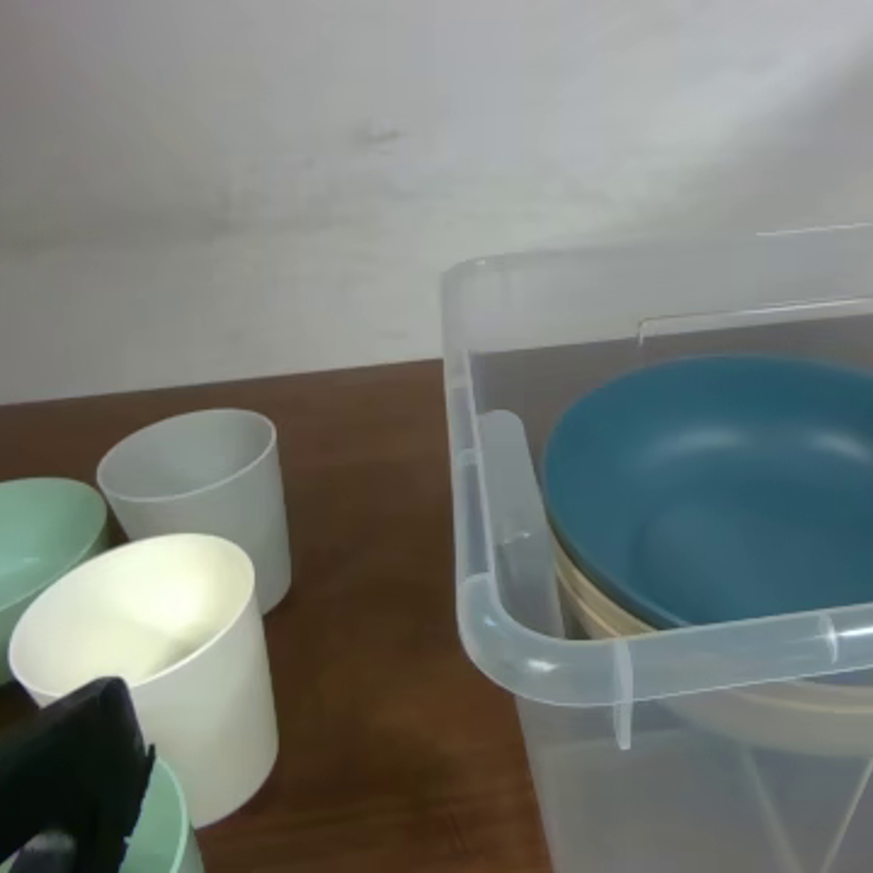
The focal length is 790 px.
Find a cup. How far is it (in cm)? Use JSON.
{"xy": [144, 619], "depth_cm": 29.2}
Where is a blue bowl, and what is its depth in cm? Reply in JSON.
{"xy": [774, 486], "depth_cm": 37.5}
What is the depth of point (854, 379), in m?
0.38
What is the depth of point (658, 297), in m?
0.39
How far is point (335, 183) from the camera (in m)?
0.55
